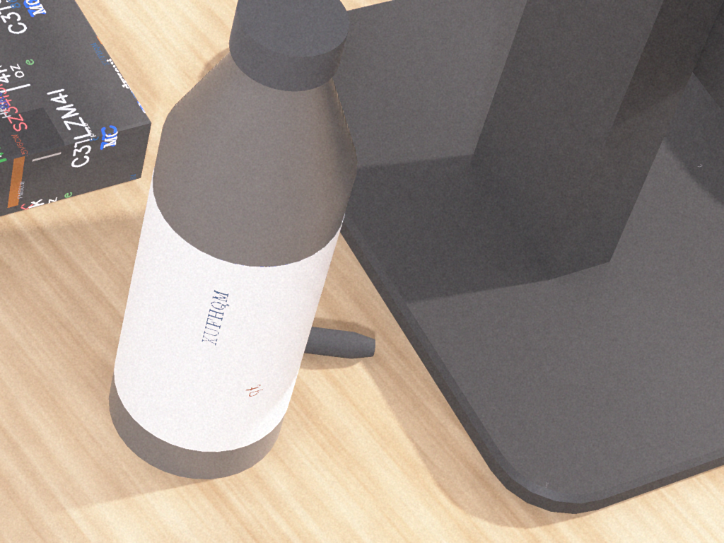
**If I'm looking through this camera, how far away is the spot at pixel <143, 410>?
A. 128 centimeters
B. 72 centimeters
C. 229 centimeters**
B

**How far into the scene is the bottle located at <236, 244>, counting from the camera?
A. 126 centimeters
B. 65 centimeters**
B

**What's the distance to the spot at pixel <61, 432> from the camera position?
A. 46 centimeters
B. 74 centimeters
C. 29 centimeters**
B

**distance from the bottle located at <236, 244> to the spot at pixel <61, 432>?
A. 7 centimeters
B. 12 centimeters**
B

